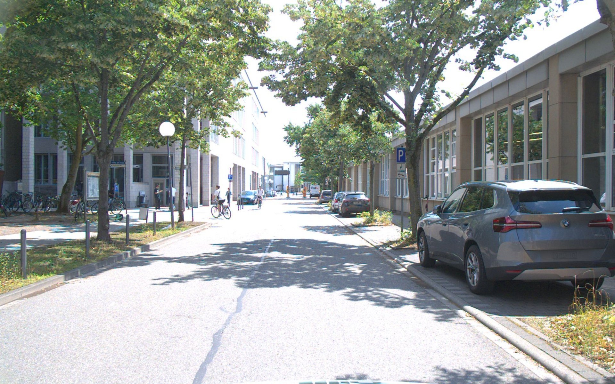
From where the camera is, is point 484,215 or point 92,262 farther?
point 92,262

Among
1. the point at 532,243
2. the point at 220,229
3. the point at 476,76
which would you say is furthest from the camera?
the point at 220,229

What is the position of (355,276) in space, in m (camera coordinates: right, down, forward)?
(0.80, 1.54, 9.59)

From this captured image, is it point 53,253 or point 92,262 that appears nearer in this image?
point 92,262

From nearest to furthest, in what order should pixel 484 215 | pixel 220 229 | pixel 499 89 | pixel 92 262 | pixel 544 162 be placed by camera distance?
pixel 484 215
pixel 92 262
pixel 544 162
pixel 499 89
pixel 220 229

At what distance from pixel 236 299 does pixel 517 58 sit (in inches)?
332

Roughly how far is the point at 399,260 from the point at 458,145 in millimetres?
10092

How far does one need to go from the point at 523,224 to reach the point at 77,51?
33.3ft

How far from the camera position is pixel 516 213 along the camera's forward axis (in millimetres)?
6917

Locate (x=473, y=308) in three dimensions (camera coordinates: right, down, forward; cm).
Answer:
(213, 151, 683)

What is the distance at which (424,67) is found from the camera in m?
14.6

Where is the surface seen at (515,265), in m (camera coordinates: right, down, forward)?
(2.76, 0.99, 7.01)

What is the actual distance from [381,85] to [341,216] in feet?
56.0

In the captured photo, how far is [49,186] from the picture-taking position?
47.7m

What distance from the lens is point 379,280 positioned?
9221 mm

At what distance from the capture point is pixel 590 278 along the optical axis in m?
7.78

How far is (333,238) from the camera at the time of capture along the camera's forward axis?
1746 cm

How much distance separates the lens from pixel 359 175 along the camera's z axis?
5770cm

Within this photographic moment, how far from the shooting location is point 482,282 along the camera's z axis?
765 centimetres

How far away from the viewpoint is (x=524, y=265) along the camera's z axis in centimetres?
696

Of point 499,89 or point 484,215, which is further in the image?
point 499,89

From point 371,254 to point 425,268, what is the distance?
2576 mm

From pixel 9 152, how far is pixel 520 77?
4832 cm
